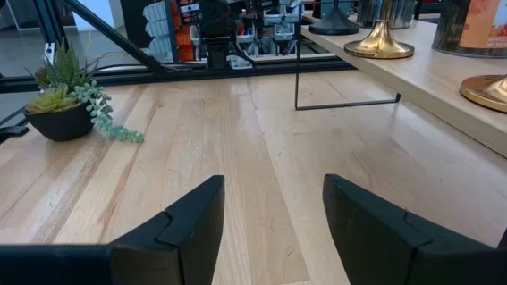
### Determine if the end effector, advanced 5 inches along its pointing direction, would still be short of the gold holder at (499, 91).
no

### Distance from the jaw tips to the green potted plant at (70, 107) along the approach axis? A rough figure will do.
13 inches

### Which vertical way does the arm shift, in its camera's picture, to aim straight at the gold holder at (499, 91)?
up

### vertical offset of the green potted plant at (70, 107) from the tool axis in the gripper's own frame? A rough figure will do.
down: 2 inches

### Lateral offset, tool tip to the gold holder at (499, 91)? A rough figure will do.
right: 6 inches

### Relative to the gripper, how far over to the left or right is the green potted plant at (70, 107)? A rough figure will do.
left: 11 inches

